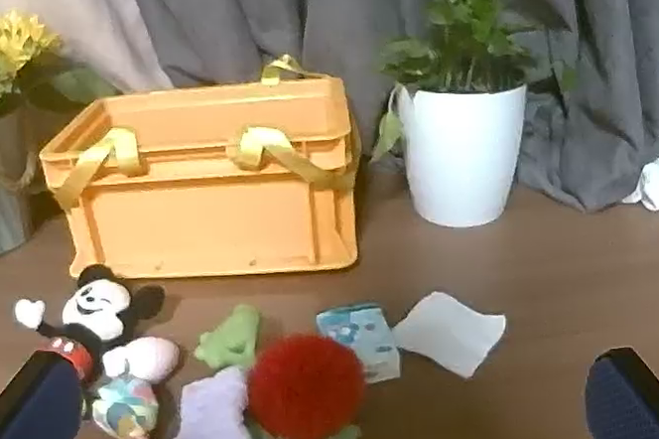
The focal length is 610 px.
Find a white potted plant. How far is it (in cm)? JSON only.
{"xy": [463, 136], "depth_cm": 59.2}
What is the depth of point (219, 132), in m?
0.694
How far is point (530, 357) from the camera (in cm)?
45.2
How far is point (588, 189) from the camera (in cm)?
64.9
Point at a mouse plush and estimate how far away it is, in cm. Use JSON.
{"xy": [96, 315], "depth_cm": 46.4}
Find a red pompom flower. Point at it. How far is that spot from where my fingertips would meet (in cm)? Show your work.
Where the fingertips would meet: at (337, 341), depth ≈ 12.9 cm
Red pompom flower: at (307, 384), depth ≈ 36.9 cm
Forward = object depth − fingertip depth = 36.9 − 12.9 = 24.0 cm
Right of the fingertips ≈ -1.7 cm
Down from the fingertips ≈ 9.7 cm
Total distance = √(forward² + right² + down²) = √(24.0² + (-1.7)² + 9.7²) = 25.9 cm
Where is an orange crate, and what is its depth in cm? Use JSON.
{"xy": [215, 201], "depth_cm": 55.2}
